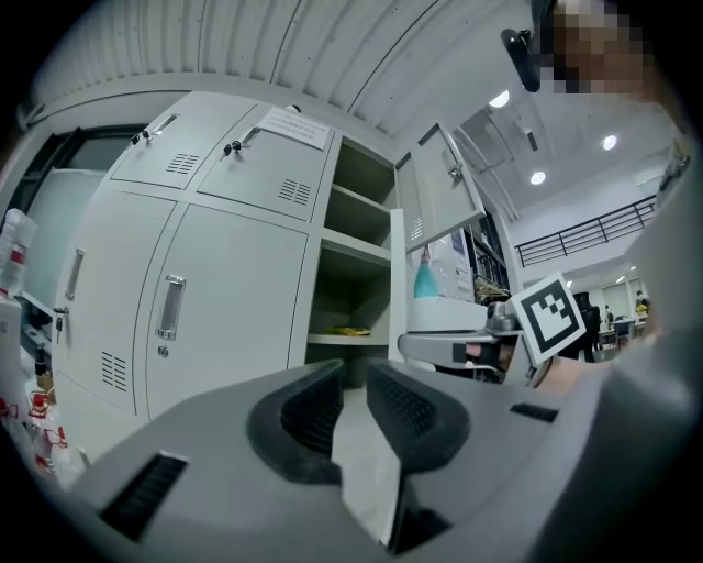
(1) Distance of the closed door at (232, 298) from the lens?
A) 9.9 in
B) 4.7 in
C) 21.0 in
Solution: A
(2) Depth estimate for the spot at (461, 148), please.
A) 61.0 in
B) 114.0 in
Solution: B
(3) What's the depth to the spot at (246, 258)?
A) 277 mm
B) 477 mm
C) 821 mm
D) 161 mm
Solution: A
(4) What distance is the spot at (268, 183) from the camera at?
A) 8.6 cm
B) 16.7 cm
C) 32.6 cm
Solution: C
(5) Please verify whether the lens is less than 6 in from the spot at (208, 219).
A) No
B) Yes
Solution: A
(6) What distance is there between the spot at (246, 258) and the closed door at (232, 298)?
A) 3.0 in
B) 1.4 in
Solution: A
